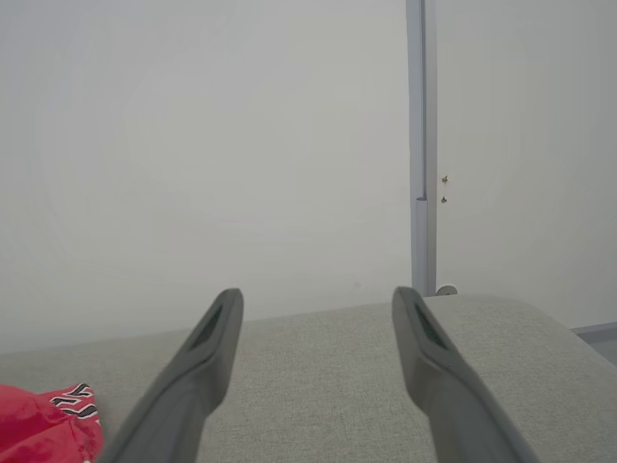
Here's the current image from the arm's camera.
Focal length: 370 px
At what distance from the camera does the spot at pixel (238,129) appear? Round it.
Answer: approx. 59 centimetres
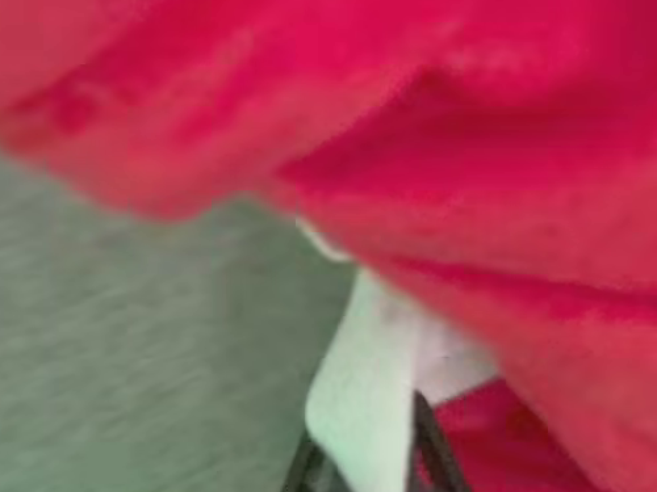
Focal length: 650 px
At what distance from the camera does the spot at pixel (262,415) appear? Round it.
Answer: approx. 10 centimetres
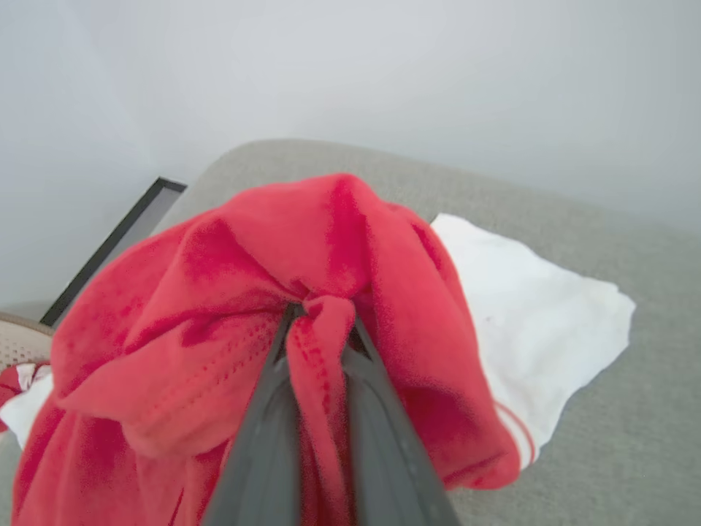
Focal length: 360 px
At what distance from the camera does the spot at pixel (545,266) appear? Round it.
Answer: approx. 24 centimetres
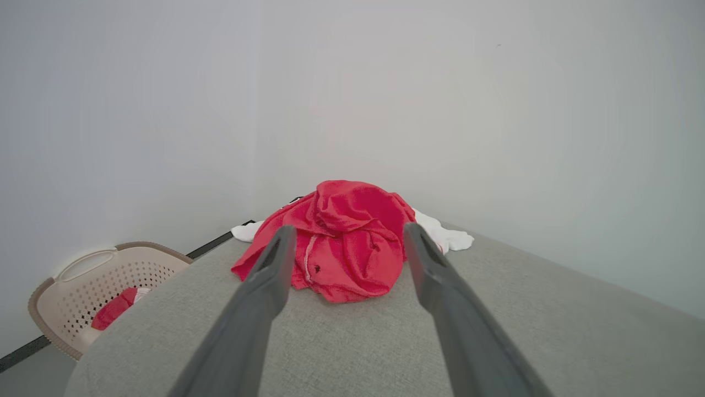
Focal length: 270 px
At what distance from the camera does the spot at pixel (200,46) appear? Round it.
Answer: approx. 61 centimetres
